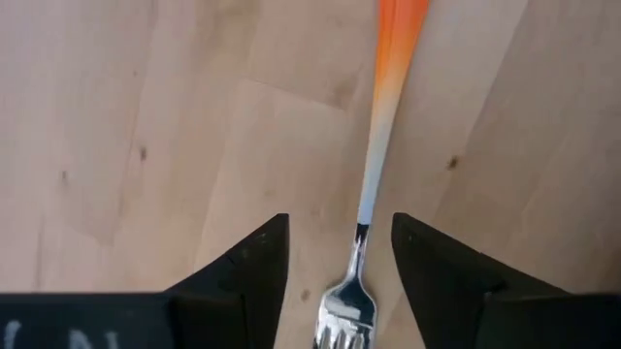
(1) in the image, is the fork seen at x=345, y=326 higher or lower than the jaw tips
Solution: Lower.
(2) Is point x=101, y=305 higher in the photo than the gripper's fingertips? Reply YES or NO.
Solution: NO.
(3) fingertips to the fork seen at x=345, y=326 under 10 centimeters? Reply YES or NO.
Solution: YES.
